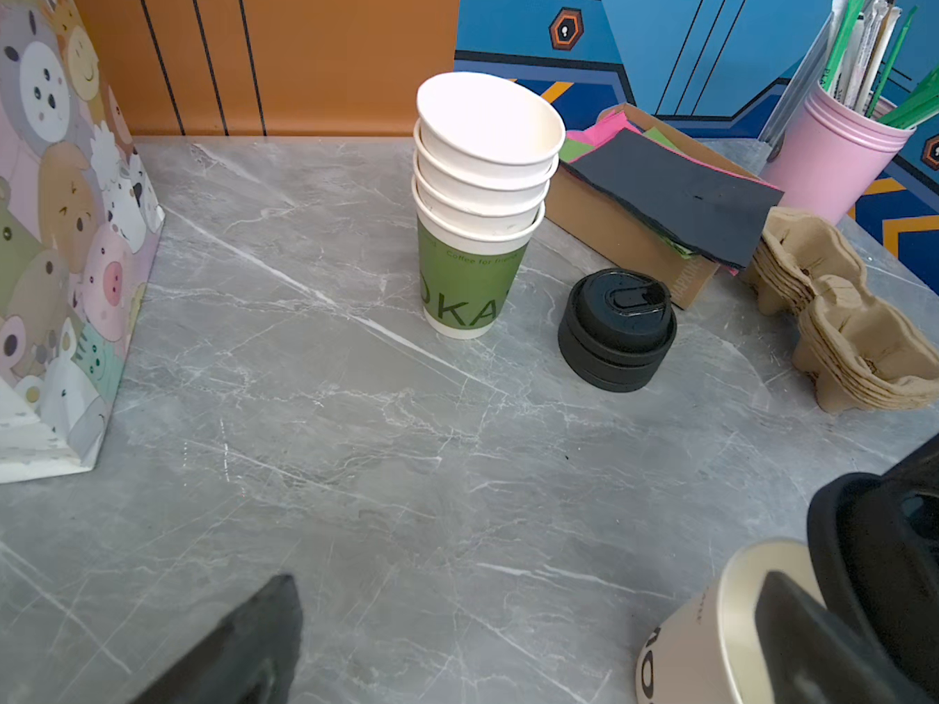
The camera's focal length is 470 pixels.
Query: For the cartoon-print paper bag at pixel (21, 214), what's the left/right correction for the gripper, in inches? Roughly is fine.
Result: 9 inches left.
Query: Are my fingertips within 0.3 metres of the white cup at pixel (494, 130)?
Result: Yep.
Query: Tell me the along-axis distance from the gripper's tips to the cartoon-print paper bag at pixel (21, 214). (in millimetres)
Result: 148 millimetres.
